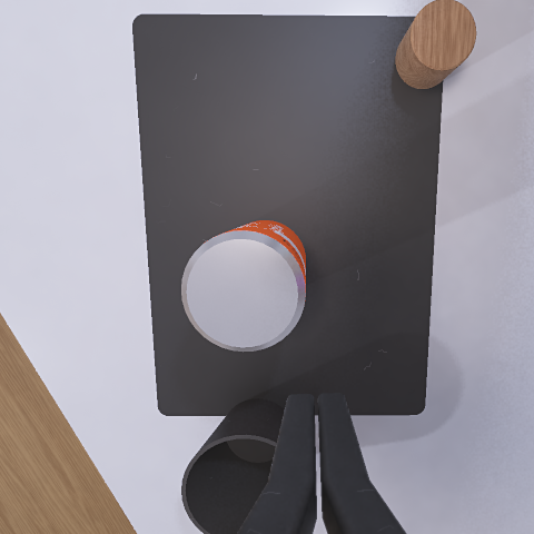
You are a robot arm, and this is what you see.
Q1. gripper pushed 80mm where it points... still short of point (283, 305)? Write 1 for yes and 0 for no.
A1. 1

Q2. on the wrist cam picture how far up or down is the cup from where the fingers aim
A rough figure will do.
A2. down 180mm

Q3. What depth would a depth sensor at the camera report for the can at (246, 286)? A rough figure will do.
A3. 203mm

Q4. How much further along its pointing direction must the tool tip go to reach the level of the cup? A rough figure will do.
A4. 207mm

